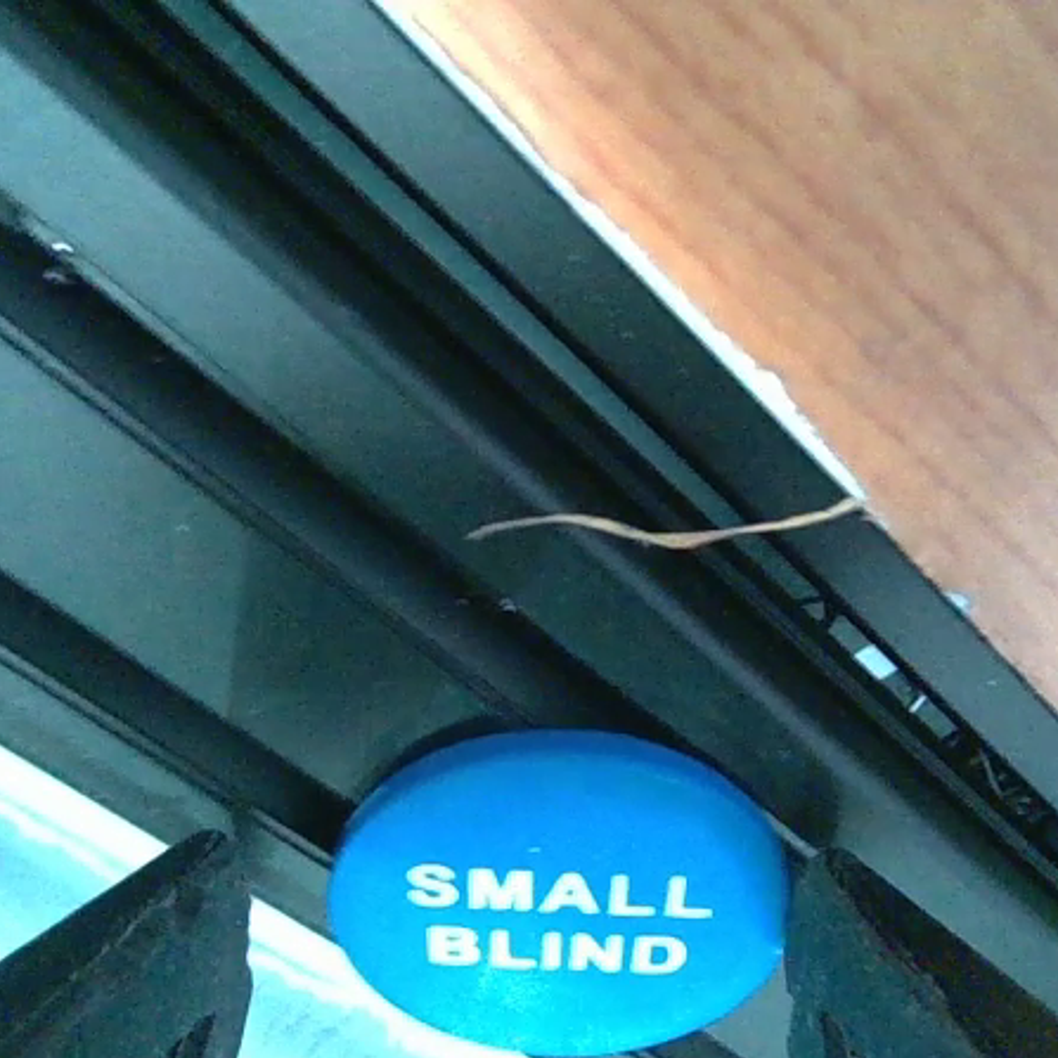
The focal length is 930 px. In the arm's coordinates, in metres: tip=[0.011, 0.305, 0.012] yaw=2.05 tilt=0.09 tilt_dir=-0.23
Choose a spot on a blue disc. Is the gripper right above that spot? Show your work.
Blue disc: at (555, 893)
Going straight down, the gripper lands at: (529, 879)
Error right in the image ≈ 0.002 m
Error up in the image ≈ 0.000 m
Image right, in the arm's axes = (cos(yaw), sin(yaw)) = (cos(2.05), sin(2.05)) = (-0.461, 0.887)
Image up, in the arm's axes = (-sin(yaw), cos(yaw)) = (-0.887, -0.461)
Move = error right · image right + error up · image up = 0.002 · (-0.461, 0.887) + 0.000 · (-0.887, -0.461) = (-0.001, 0.002) m
New position = tip + move = (0.011, 0.305) + (-0.001, 0.002) = (0.010, 0.307) m
Distance to move = √((-0.001)² + 0.002²) = 0.002 m
Lined up (within 0.02 m)? 0.002 < 0.02, so yes
